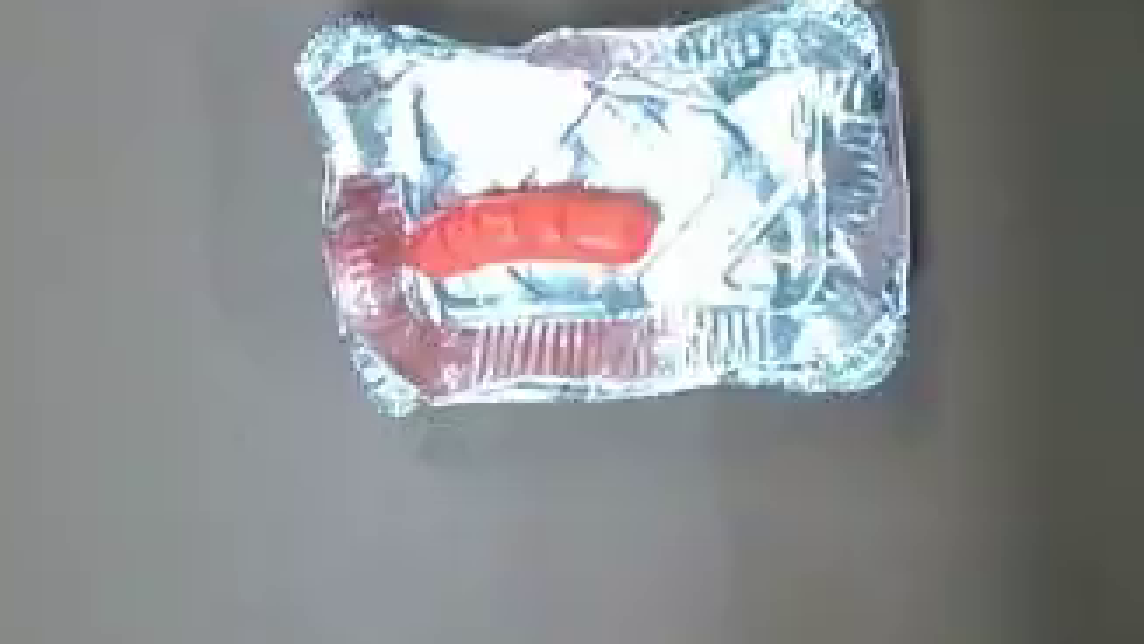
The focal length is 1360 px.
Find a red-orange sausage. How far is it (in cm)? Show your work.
Position in the image: (558, 222)
Edges: (409, 239), (656, 219)
Size in pixels = √((656 - 409)² + (239 - 219)²) = 248 px
Physical size ≈ 10.3 cm
Distance = focal length × physical size / size in pixels = 1360 × 10.3 / 248 = 56.5 cm
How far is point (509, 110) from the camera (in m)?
0.557
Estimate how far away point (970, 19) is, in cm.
53.9
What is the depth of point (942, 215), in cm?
55.8
